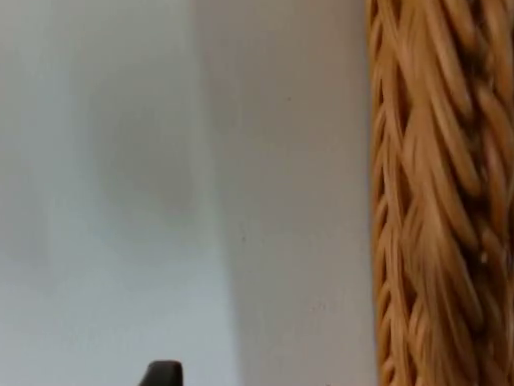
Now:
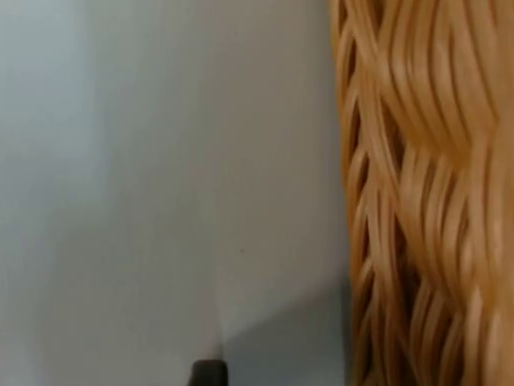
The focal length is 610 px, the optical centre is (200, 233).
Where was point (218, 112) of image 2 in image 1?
[278, 5]
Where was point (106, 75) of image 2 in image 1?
out of view
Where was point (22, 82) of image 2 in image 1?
out of view
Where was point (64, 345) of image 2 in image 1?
[165, 172]
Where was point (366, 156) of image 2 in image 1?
[379, 23]
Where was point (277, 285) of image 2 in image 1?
[321, 141]
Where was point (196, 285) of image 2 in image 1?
[259, 137]
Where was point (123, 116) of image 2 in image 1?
[209, 7]
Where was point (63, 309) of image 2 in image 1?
[165, 146]
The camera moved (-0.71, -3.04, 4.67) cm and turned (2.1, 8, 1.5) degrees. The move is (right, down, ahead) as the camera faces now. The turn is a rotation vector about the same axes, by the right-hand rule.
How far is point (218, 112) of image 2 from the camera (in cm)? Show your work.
Match in image 1: (278, 5)
Lens distortion: small
Corrected for the turn = (278, 5) rotated by (-2.1, -8, -1.5) degrees = (186, 31)
Parallax in y = 31 - 112 = -81 px
Pixels from centre = 31 - 233 = -202 px
Depth = (focal length * move down - pixels from centre * move ahead) / parallax = (610 * (-3.04) - (-202) * 4.67) / (-81) = (-1854.4 - (-943.34)) / (-81) = -911.06 / (-81) = 11.2 cm
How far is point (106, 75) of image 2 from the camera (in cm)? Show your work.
Match in image 1: out of view, so can't triangulate
Depth: about 10.8 cm
